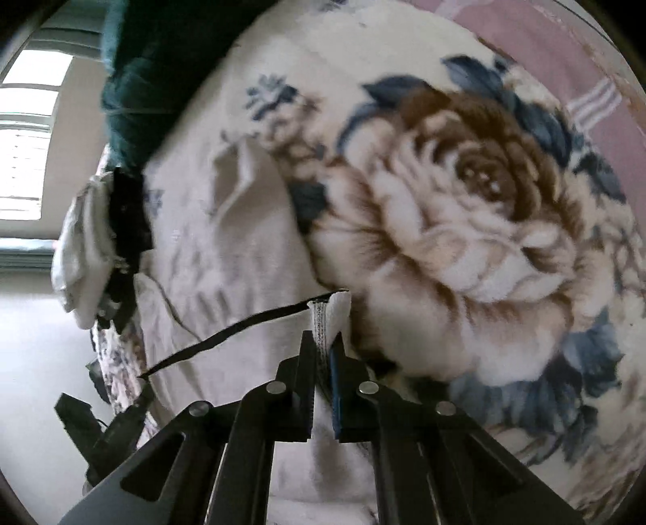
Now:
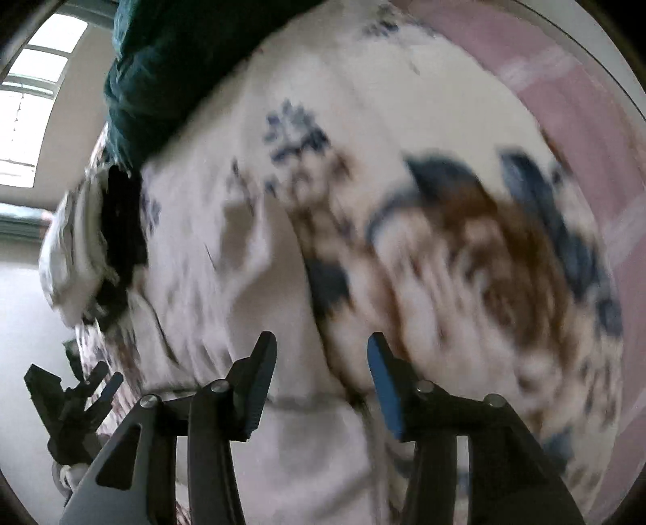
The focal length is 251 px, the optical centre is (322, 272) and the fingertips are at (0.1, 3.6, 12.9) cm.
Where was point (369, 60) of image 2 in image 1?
[325, 28]
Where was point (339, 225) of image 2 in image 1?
[314, 150]
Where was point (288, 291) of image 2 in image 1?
[271, 209]
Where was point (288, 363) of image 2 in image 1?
[272, 270]
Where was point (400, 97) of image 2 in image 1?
[353, 46]
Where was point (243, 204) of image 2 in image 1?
[228, 152]
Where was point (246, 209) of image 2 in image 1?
[232, 155]
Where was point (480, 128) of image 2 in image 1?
[423, 49]
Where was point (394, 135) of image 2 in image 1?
[351, 72]
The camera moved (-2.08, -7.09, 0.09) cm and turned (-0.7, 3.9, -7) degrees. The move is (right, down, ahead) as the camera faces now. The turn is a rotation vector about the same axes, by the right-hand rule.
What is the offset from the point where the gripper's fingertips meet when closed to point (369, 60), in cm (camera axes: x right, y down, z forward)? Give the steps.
In image 1: (325, 28)
Lens distortion: too large to triangulate
Estimated depth ≈ 18.1 cm
Right of the camera ≈ 4.8 cm
Down from the camera ≈ -21.4 cm
From the fingertips = (right, down, depth) − fingertips = (4.8, -21.4, 18.1) − (0.1, 3.6, 12.9) = (4.7, -25.0, 5.2) cm
If I closed now, would that point be between the fingertips? no
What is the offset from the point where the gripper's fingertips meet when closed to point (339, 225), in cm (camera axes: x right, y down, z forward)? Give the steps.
In image 1: (314, 150)
Lens distortion: too large to triangulate
Estimated depth ≈ 18.9 cm
Right of the camera = (x − centre x) × depth ÷ focal length = (339 − 322) × 18.9 ÷ 251 = 1.3 cm
Down from the camera = (y − centre y) × depth ÷ focal length = (225 − 272) × 18.9 ÷ 251 = -3.5 cm
From the fingertips = (right, down, depth) − fingertips = (1.3, -3.5, 18.9) − (0.1, 3.6, 12.9) = (1.2, -7.1, 6.0) cm
If I closed now, would that point be between the fingertips? no
